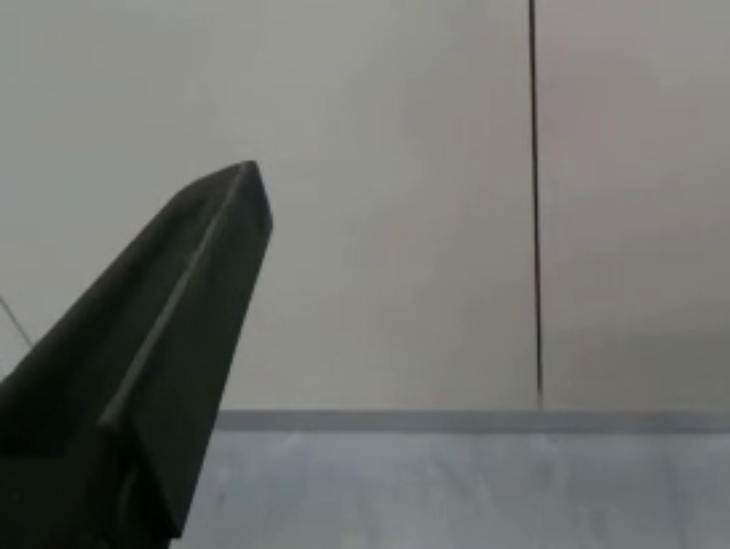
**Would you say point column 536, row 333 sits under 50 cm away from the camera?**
nope

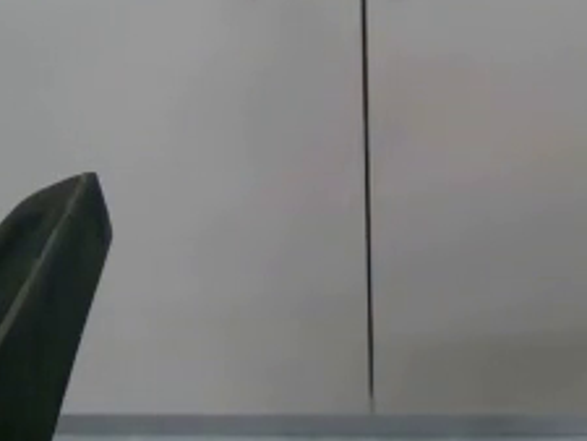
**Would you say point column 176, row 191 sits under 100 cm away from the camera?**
yep

